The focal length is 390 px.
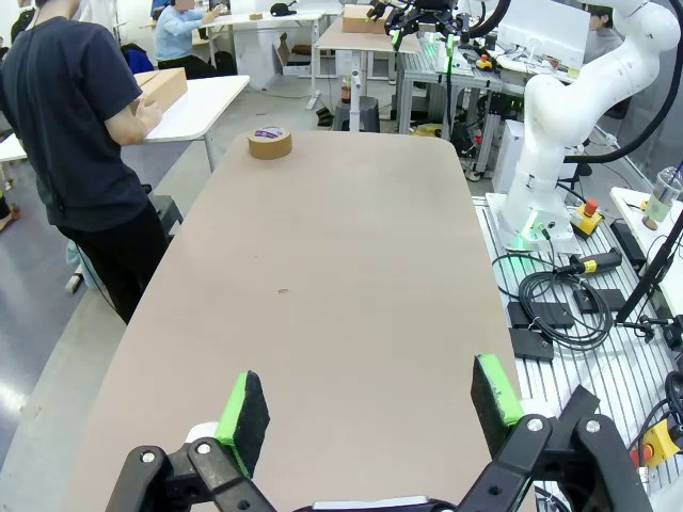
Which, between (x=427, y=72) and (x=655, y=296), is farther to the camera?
(x=427, y=72)

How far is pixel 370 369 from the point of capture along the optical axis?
507 millimetres

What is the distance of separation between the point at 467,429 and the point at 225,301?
0.404 metres

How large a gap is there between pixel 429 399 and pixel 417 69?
2.129 m

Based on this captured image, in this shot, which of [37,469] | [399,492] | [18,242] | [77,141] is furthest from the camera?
[18,242]

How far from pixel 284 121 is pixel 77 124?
2738mm

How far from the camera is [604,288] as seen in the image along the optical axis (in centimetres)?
79.4

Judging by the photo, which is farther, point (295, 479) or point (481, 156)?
point (481, 156)

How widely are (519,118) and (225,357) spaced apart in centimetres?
248.3

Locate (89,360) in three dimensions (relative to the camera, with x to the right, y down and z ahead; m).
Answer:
(-1.137, 0.461, 1.469)

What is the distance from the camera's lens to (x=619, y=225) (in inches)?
53.84

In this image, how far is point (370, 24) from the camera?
2168 mm

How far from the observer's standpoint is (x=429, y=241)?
2.290 feet

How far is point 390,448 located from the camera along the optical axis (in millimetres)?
426

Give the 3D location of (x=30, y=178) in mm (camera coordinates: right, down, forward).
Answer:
(-2856, -750, 2715)

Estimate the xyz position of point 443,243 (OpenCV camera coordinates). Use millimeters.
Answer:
(194, -29, 692)

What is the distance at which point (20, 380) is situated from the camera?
134.1 cm

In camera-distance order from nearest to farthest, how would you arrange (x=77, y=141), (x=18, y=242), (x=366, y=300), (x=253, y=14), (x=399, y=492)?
(x=399, y=492) → (x=366, y=300) → (x=77, y=141) → (x=18, y=242) → (x=253, y=14)

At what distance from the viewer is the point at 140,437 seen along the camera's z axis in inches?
16.53

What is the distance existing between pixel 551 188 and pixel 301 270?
63.6 cm

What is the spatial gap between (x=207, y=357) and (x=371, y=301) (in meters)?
0.262

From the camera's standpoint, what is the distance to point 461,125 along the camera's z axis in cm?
271.1

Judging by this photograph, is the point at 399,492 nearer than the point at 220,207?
Yes
